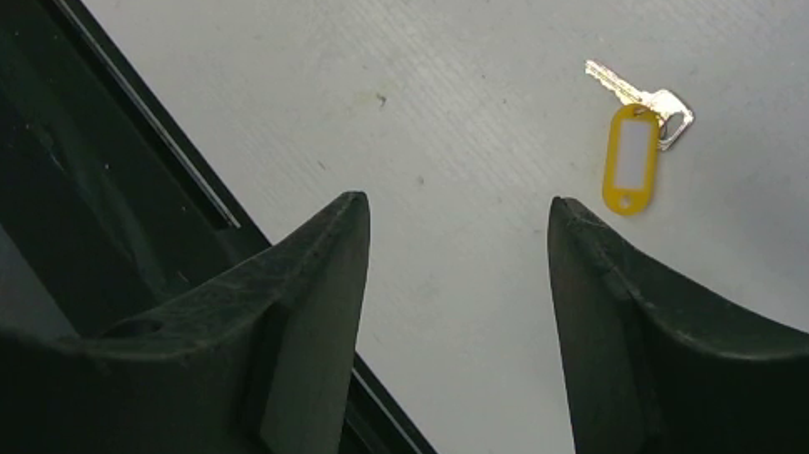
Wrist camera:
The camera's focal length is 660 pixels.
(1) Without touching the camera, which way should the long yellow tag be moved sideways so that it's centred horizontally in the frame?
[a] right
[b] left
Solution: b
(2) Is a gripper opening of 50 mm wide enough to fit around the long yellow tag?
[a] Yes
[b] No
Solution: a
